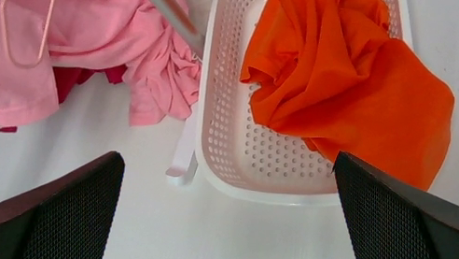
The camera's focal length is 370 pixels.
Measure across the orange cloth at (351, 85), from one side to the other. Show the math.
True size ≈ 18.4 cm
Edges: (319, 151), (387, 16)
Apparent size = sqrt((387 - 319)^2 + (151 - 16)^2) = 151 px
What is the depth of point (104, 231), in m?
0.129
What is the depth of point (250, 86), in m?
0.524
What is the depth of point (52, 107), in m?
0.429
